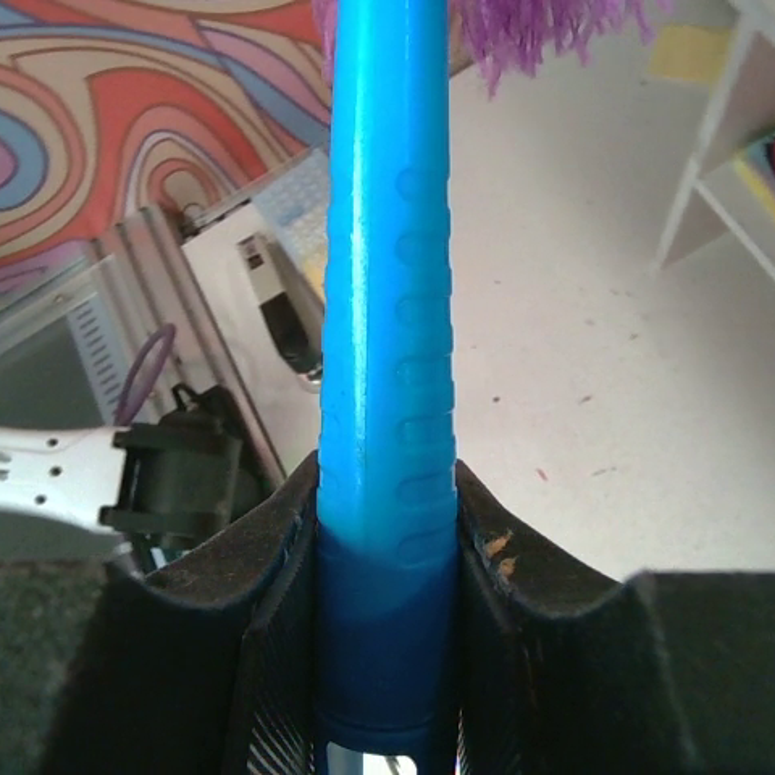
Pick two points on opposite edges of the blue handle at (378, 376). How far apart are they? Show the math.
Real size ≈ 1.9 cm
Opposite edges: (324, 376), (450, 378)
Size in the image = √((450 − 324)² + (378 − 376)²) = 126 px
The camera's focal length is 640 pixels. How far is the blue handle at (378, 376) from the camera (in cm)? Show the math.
Distance from the camera = focal length × real size ÷ size in the image = 640 × 1.9 ÷ 126 = 9.7 cm
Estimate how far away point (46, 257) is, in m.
0.63
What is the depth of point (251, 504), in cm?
48.5
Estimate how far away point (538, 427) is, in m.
0.49
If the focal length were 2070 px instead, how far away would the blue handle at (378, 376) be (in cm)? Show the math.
Distance from the camera = focal length × real size ÷ size in the image = 2070 × 1.9 ÷ 126 = 31.2 cm
